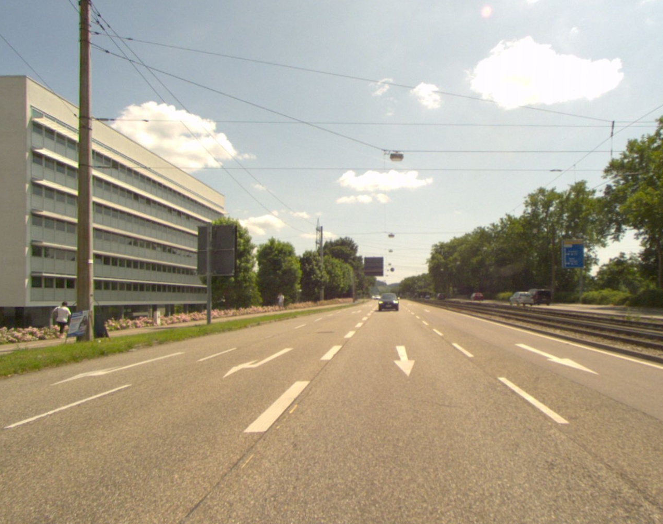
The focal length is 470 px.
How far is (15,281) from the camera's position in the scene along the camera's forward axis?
5451 centimetres

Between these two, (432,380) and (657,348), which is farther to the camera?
(657,348)

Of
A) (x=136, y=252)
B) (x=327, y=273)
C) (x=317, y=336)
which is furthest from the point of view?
(x=136, y=252)

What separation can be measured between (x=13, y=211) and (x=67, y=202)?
672 centimetres

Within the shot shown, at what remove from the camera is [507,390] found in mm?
7386

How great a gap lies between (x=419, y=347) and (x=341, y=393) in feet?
21.8

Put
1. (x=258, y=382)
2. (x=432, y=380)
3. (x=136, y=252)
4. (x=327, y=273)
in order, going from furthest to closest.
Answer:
(x=136, y=252) → (x=327, y=273) → (x=258, y=382) → (x=432, y=380)

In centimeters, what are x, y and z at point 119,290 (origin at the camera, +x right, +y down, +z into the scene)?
(-2944, 436, 7072)

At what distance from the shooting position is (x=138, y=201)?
76.7 meters

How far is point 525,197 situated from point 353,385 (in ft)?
226

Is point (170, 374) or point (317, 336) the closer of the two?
point (170, 374)

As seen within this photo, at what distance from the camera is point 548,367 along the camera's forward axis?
9.58 m

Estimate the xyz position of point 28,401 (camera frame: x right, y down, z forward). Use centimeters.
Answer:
(-523, 248, 879)

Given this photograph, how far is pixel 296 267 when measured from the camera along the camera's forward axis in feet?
166

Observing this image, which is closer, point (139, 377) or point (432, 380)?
point (432, 380)

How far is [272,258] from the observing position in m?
51.7

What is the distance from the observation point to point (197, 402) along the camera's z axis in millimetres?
7794

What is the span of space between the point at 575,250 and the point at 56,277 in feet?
202

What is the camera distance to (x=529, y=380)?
8183 mm

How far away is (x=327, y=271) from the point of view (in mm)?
64833

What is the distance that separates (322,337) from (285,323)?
10.9 metres

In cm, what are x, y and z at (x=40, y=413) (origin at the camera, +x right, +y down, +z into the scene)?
(-446, 239, 777)

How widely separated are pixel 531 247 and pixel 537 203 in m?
7.94
